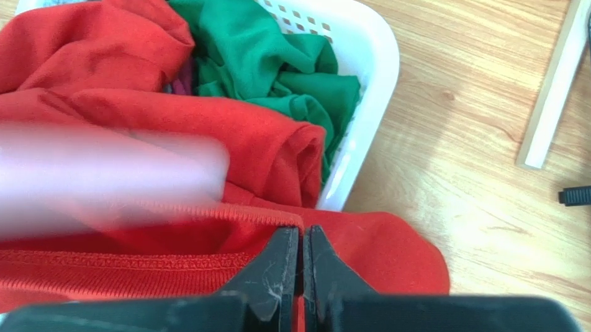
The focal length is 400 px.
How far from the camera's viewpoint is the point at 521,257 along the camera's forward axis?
29.0 centimetres

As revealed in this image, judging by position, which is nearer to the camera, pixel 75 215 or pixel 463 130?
pixel 75 215

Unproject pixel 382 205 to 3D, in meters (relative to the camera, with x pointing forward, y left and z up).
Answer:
(0.318, -0.070, -0.032)

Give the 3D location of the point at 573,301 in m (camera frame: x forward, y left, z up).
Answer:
(0.279, -0.203, -0.099)

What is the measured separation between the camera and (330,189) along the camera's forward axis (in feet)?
0.736

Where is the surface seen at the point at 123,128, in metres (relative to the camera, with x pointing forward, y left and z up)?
(0.231, 0.097, 0.021)

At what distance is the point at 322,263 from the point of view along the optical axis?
9.8 centimetres

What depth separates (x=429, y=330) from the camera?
3.2 cm

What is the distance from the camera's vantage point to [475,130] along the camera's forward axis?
11.92 inches

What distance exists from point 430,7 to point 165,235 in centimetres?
26.8

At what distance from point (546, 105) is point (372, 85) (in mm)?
140

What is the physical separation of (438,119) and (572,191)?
10.4 centimetres

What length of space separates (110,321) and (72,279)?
126mm

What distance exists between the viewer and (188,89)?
0.258m

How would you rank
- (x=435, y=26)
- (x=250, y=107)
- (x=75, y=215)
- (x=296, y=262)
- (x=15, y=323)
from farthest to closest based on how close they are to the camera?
(x=435, y=26) > (x=250, y=107) > (x=75, y=215) > (x=296, y=262) > (x=15, y=323)

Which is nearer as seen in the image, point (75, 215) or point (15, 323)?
point (15, 323)

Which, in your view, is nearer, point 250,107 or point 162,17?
point 250,107

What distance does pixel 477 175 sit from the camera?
0.987 feet

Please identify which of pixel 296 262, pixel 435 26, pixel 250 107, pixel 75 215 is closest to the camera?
pixel 296 262

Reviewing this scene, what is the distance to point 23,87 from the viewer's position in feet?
0.875

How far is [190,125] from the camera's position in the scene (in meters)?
0.218

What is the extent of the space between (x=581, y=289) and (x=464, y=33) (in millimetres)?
209

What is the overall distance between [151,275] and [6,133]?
0.488 ft
